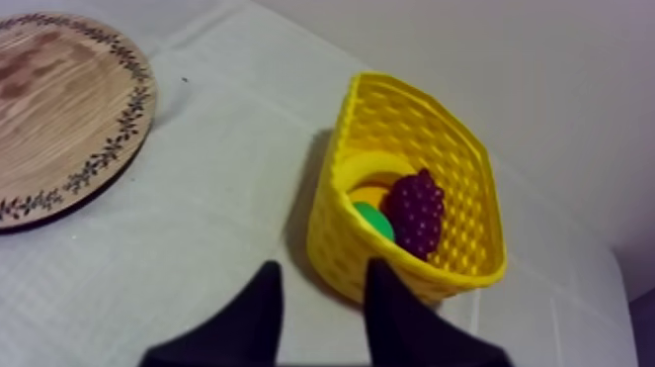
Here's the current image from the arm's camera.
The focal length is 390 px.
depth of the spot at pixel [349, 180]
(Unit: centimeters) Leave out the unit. 39.5
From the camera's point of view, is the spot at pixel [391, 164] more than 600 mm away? no
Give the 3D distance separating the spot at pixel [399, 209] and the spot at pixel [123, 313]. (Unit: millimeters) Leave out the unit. 270
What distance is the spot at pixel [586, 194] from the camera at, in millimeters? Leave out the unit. 639
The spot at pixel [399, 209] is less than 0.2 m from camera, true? no
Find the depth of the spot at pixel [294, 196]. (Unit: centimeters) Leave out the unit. 37.5
